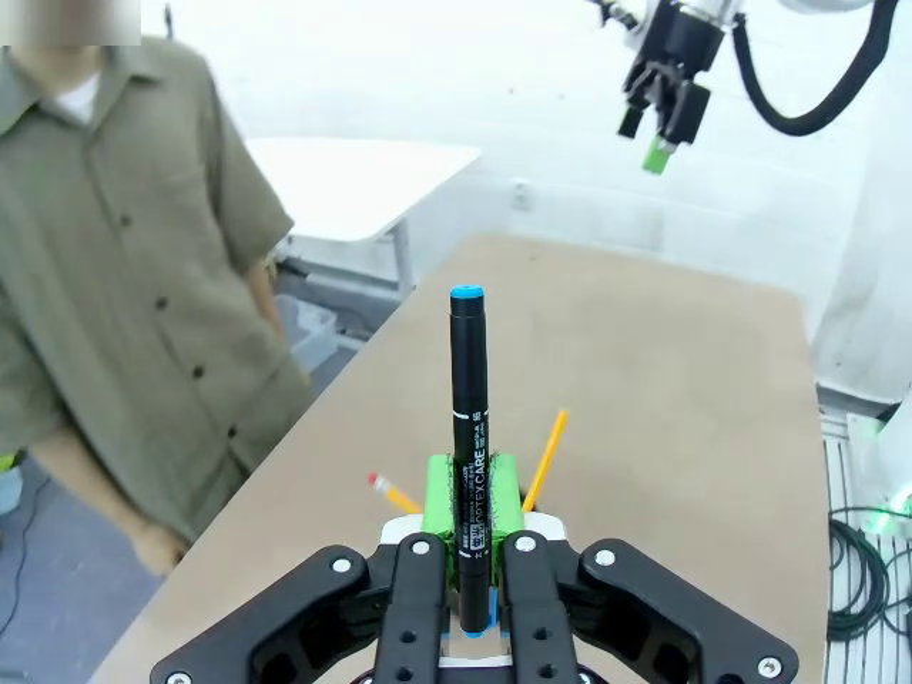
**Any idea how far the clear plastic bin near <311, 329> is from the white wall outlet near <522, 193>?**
~959 mm

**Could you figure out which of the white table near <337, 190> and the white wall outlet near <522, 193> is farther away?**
It would be the white wall outlet.

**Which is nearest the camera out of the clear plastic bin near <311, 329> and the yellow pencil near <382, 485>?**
Closer: the yellow pencil

